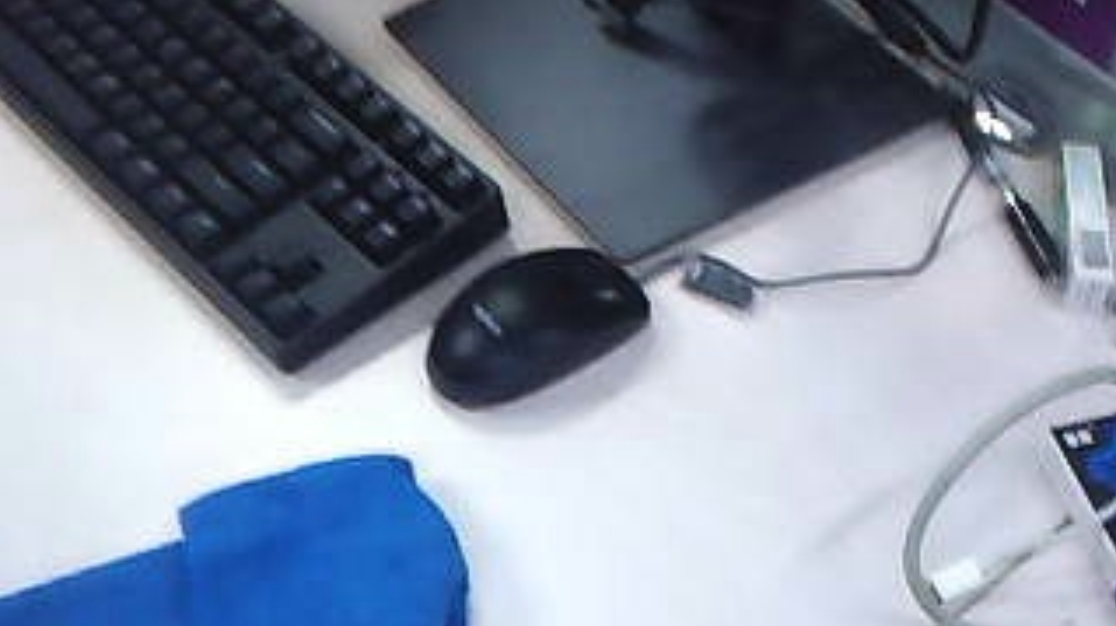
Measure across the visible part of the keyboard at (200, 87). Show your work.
Actual size ≈ 13.8 cm
Edge pixels: (98, 193), (279, 8)
Apparent size = √((279 − 98)² + (193 − 8)²) = 259 px
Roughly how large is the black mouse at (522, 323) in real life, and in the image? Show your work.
Actual size ≈ 10.5 cm
Edge pixels: (426, 372), (623, 273)
Apparent size = √((623 − 426)² + (372 − 273)²) = 220 px
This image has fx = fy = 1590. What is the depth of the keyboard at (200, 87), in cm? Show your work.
Depth = focal length × actual size ÷ apparent size = 1590 × 13.8 ÷ 259 = 84.7 cm
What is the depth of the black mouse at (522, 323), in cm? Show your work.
Depth = focal length × actual size ÷ apparent size = 1590 × 10.5 ÷ 220 = 75.9 cm
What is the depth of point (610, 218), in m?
0.796
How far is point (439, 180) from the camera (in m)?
0.765
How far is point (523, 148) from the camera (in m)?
0.825
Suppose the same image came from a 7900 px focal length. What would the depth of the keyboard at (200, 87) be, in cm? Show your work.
Depth = focal length × actual size ÷ apparent size = 7900 × 13.8 ÷ 259 = 420.9 cm
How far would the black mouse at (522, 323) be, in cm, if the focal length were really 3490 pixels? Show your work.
Depth = focal length × actual size ÷ apparent size = 3490 × 10.5 ÷ 220 = 166.6 cm
